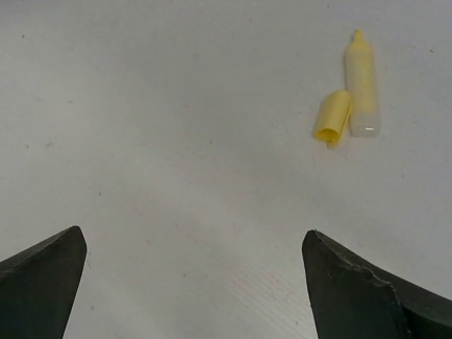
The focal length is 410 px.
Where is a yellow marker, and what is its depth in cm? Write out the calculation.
Location: (360, 69)
Edge pixels: (347, 84), (375, 82)
Span in pixels = √((375 - 347)² + (84 - 82)²) = 28 px
True span ≈ 2.2 cm
Distance from the camera = focal length × true span / span in pixels = 410 × 2.2 / 28 = 32.2 cm
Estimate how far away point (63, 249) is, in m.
0.128
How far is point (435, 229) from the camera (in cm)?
30.3
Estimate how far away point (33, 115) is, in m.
0.361
